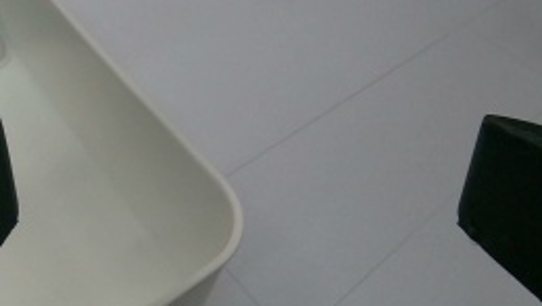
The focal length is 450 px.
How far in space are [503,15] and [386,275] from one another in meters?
0.295

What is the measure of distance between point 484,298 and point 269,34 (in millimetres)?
227

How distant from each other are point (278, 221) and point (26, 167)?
0.145 metres

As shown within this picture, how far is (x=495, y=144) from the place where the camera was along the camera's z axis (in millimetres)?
87

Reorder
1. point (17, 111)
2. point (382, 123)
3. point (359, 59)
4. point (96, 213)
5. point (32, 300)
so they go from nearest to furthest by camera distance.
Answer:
point (32, 300)
point (96, 213)
point (17, 111)
point (382, 123)
point (359, 59)

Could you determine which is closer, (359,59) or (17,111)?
(17,111)

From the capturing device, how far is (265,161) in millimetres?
278

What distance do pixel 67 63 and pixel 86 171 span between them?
0.064 meters

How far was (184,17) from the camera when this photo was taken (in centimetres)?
34.7

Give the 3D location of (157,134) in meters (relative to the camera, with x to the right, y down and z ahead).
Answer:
(-0.043, -0.007, 0.167)

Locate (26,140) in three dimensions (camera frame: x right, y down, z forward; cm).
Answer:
(-14.3, -0.8, 24.8)

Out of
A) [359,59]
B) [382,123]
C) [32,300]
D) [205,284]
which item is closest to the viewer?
[205,284]

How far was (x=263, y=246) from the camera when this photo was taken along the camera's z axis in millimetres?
244

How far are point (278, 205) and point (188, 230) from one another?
88mm

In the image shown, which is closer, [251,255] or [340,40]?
[251,255]

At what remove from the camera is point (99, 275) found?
211mm

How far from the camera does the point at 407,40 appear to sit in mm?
382

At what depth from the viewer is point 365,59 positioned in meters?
0.358

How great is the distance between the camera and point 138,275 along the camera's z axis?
8.50 inches

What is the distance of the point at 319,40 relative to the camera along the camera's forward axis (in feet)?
1.185

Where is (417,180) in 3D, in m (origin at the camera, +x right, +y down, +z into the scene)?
(0.089, 0.017, 0.295)

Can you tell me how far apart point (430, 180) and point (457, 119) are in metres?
0.064

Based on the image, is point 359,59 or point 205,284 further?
point 359,59
